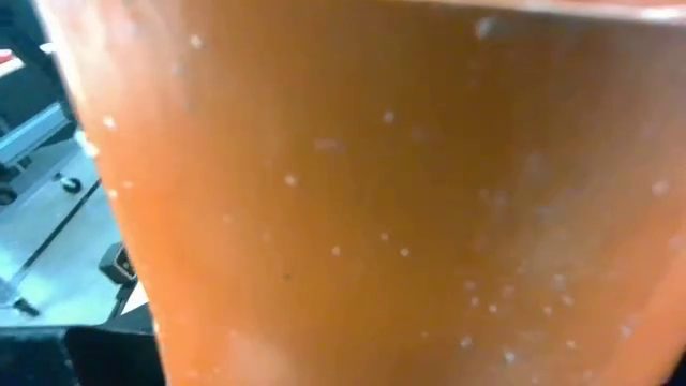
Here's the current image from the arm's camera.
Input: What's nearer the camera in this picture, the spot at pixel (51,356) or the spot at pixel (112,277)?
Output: The spot at pixel (51,356)
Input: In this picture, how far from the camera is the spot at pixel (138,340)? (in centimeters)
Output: 4.7cm
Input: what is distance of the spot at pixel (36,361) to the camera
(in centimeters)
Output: 3.6cm
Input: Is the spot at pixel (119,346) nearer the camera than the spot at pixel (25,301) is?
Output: Yes
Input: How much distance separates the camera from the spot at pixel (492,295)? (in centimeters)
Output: 4.7cm
